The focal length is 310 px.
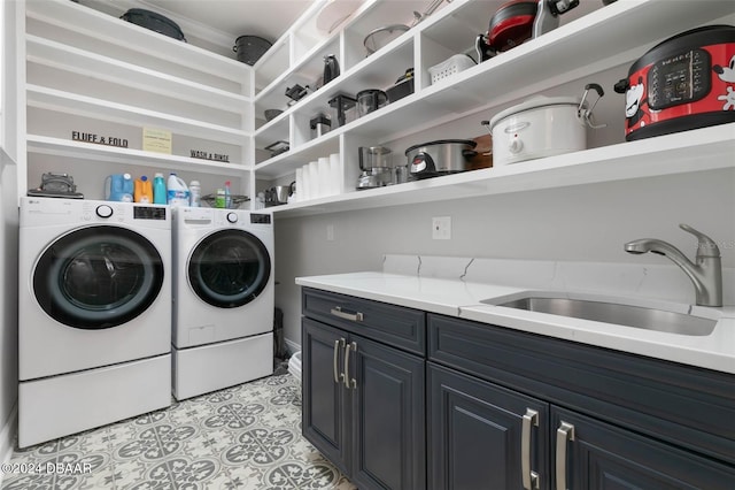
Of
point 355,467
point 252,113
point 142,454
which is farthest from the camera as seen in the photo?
point 252,113

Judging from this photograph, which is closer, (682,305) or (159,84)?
(682,305)

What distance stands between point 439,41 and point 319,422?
1.85m

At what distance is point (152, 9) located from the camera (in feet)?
8.03

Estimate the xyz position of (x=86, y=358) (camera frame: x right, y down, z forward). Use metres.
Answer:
(-1.58, 0.64, 1.72)

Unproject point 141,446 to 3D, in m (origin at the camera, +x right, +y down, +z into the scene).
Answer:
(-1.18, 1.05, 1.60)

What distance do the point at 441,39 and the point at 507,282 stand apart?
1147mm

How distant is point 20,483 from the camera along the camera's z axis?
4.43ft

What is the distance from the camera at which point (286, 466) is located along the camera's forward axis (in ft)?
4.82

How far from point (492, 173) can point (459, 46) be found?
79 centimetres

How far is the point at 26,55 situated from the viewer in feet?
6.52

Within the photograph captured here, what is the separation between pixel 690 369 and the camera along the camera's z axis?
0.54 metres

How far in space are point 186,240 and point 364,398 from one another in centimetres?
160

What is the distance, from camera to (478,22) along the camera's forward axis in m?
1.33

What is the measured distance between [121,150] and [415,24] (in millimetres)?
2118

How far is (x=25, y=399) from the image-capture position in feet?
5.16

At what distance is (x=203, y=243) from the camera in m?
2.11

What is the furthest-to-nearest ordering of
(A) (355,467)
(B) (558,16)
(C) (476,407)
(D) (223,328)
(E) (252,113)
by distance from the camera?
(E) (252,113) → (D) (223,328) → (A) (355,467) → (B) (558,16) → (C) (476,407)

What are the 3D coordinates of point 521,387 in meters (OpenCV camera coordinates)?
(0.39, 0.36, 0.77)

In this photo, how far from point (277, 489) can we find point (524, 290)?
1.34m

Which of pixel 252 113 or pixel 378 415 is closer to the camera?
pixel 378 415

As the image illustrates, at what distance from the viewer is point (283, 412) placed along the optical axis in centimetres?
193

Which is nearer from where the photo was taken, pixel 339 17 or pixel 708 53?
pixel 708 53
